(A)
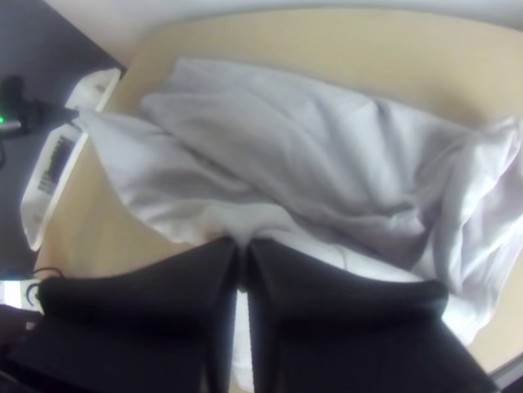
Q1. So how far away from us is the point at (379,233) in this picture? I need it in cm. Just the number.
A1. 24.7

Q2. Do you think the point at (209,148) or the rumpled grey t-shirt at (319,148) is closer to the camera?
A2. rumpled grey t-shirt at (319,148)

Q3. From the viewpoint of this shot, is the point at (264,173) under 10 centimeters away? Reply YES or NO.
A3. NO

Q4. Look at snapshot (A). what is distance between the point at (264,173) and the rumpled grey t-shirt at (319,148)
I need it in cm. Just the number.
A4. 7.1

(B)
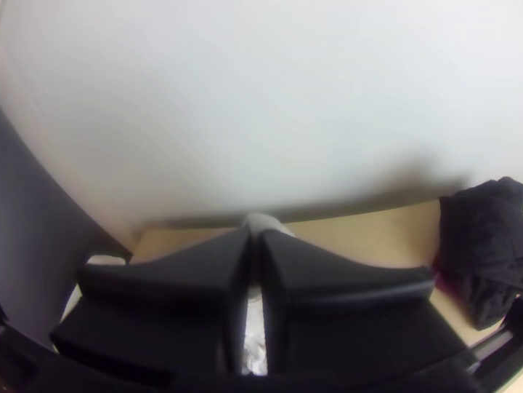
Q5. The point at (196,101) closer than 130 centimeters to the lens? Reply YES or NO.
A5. YES

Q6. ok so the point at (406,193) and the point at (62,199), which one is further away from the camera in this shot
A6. point at (62,199)

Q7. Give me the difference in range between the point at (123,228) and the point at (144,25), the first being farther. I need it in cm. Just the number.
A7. 93.7

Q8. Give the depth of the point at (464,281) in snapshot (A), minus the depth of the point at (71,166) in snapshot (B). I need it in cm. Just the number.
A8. -79.3

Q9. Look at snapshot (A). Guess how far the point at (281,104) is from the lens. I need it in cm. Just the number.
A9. 35.3

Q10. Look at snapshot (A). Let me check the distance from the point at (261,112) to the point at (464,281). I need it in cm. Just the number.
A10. 29.4

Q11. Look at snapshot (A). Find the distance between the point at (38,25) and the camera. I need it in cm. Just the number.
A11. 97.4

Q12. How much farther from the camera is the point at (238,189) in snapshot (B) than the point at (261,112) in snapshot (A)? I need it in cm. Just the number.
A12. 44.4

